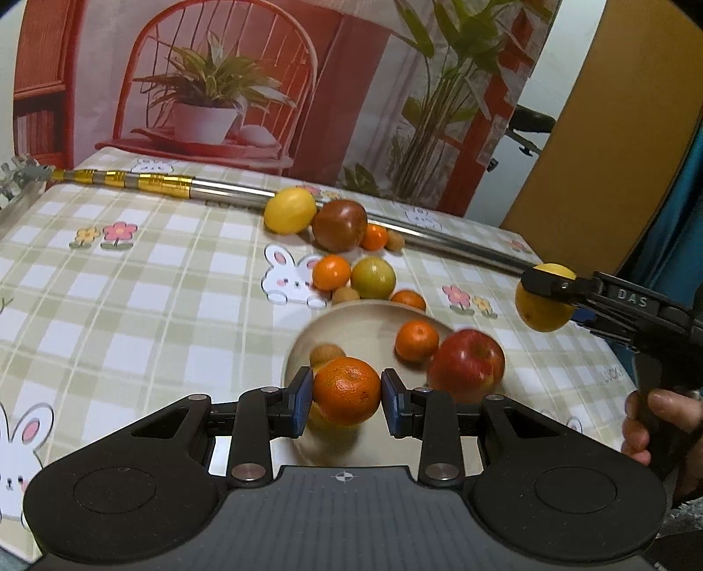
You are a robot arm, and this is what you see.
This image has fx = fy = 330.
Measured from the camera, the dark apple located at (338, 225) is 35.0cm away.
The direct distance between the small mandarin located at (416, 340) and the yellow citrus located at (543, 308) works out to 10.8cm.
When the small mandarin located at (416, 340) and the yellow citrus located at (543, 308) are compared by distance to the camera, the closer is the yellow citrus.
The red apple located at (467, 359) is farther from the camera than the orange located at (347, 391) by 9.1cm.
